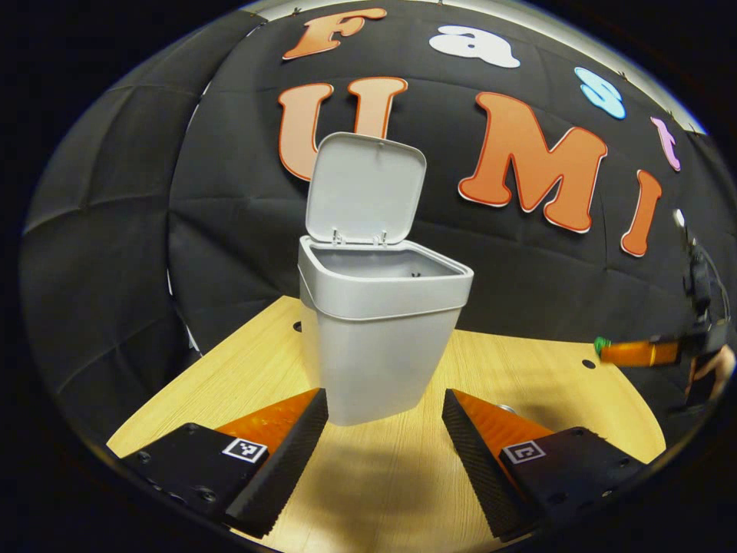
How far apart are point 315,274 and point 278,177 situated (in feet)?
1.537

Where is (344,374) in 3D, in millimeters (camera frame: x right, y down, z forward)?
(-32, 139, 285)

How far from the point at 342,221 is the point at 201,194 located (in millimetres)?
482

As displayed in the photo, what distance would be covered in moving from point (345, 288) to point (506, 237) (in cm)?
44.0

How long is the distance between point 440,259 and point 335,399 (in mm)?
294

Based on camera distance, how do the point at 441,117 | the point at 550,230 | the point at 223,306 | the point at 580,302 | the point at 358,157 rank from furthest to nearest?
the point at 223,306, the point at 580,302, the point at 550,230, the point at 441,117, the point at 358,157

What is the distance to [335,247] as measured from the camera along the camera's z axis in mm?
413

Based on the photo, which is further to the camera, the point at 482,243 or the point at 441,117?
the point at 482,243

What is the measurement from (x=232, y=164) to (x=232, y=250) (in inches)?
11.38

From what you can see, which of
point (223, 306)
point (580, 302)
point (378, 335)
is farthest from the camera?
point (223, 306)

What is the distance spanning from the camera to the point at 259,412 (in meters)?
0.101

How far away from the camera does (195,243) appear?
2.037 feet

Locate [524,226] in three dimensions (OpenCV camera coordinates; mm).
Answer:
(357, -135, 473)

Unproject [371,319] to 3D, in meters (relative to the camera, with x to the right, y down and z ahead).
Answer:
(0.003, 0.054, 0.265)

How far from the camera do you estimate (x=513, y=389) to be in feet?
1.421

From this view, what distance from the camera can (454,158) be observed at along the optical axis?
446mm

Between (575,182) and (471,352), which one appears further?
(471,352)

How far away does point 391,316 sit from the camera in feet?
0.891

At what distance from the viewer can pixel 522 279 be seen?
54.2 cm

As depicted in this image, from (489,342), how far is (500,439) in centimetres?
64.6

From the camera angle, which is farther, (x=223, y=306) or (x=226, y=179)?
(x=223, y=306)

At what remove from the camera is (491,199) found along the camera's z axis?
46.3 cm

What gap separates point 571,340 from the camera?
58.2cm
